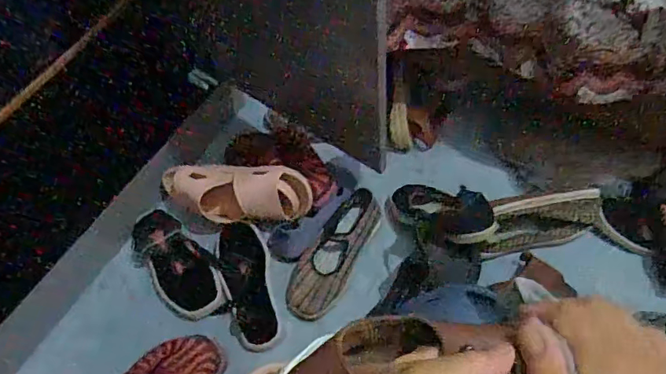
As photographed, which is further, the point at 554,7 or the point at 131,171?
the point at 131,171

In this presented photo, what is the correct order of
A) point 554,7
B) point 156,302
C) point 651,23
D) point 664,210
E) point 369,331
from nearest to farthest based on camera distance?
point 369,331 < point 651,23 < point 554,7 < point 664,210 < point 156,302

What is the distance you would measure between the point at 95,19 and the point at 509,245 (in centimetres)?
69.8

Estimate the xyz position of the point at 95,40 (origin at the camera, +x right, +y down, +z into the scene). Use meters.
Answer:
(-0.339, -0.209, 0.759)

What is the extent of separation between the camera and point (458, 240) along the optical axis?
71.6 cm

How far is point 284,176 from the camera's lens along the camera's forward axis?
0.817 meters

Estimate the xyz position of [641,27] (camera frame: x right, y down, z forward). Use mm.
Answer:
(393, -204, 619)

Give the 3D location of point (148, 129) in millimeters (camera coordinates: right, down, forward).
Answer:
(-302, -94, 856)

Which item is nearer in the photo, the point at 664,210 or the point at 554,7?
the point at 554,7

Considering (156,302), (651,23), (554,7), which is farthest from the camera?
(156,302)

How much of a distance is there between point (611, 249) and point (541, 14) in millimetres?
396

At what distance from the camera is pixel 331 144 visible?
916 mm

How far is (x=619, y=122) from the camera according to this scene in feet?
2.373

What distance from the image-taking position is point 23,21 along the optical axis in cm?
65.5

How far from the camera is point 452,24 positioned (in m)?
0.779

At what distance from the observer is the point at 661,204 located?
747 mm

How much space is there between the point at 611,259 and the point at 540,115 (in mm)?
268

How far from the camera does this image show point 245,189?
82.0 centimetres

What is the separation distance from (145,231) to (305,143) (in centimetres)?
31.3

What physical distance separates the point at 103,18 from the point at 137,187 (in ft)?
0.872

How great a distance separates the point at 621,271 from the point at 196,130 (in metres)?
0.760

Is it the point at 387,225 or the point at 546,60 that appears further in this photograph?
the point at 387,225

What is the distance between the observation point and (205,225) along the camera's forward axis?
873mm
